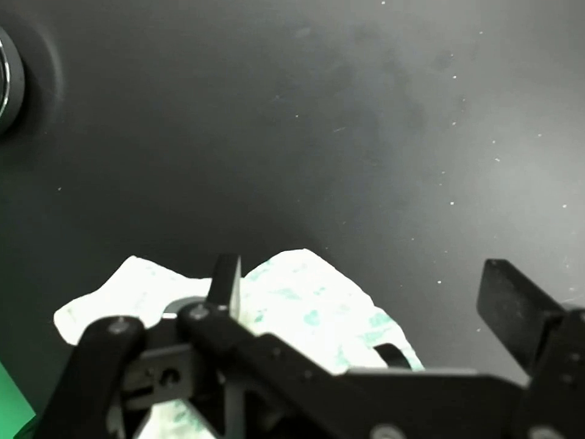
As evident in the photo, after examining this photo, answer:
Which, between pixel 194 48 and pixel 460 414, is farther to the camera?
pixel 194 48

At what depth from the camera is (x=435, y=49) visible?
0.29 metres

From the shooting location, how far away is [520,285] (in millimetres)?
138

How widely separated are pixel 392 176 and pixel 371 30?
0.10 m

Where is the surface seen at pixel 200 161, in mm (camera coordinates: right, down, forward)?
(-65, -41, 314)

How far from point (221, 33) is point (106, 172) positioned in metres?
0.13

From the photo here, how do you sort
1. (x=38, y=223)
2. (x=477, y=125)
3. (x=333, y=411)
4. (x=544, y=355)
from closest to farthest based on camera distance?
(x=333, y=411)
(x=544, y=355)
(x=477, y=125)
(x=38, y=223)

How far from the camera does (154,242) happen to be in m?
0.33

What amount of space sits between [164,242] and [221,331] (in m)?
0.24

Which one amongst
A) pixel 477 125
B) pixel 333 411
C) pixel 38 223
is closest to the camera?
pixel 333 411

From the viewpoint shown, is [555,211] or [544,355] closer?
[544,355]

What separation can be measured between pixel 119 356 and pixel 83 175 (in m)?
0.26

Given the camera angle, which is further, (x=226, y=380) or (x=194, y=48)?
(x=194, y=48)

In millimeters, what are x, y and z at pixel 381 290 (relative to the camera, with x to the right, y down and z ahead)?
(64, 51, 324)

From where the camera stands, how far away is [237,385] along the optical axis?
0.305 feet

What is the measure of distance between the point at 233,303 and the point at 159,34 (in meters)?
0.24

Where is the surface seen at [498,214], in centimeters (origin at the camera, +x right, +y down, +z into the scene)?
(13.9, -0.3, 30.8)

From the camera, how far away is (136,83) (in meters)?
0.31

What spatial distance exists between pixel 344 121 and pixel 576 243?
0.18m

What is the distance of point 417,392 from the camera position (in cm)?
9.0

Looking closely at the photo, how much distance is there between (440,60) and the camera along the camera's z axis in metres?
0.29

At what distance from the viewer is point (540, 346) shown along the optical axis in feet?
0.42

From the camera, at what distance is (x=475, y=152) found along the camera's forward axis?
301 mm
